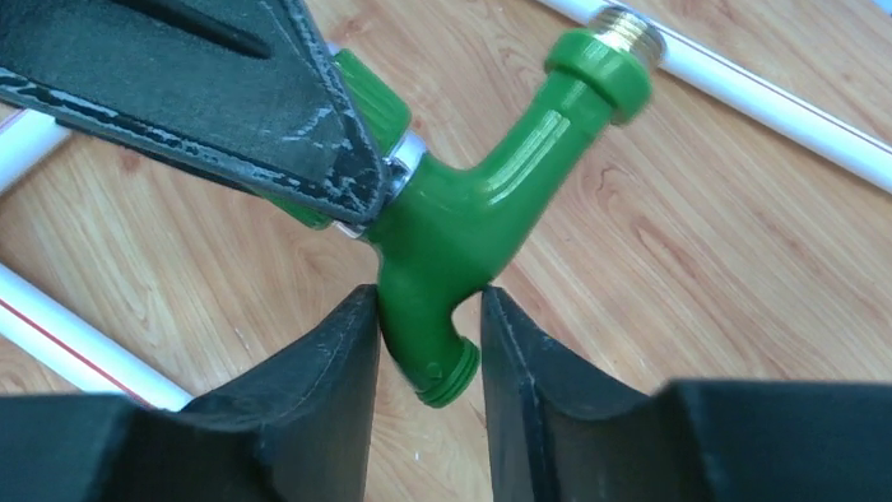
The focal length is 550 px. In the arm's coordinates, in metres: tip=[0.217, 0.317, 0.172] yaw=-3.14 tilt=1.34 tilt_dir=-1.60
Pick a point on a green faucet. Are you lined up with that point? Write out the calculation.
Green faucet: at (449, 231)
Where the gripper would land if it went straight down: (408, 300)
Offset right in the image ~ 0.006 m
Offset up in the image ~ 0.006 m
Image right, in the arm's axes = (cos(yaw), sin(yaw)) = (cos(-3.14), sin(-3.14)) = (-1.000, -0.002)
Image up, in the arm's axes = (-sin(yaw), cos(yaw)) = (0.002, -1.000)
Move = offset right * image right + offset up * image up = 0.006 * (-1.000, -0.002) + 0.006 * (0.002, -1.000) = (-0.006, -0.006) m
Target = tip + move = (0.217, 0.317) + (-0.006, -0.006) = (0.211, 0.311) m
Length of the move = sqrt((-0.006)**2 + (-0.006)**2) = 0.008 m
Lined up (within 0.02 m)? 0.008 < 0.02, so yes
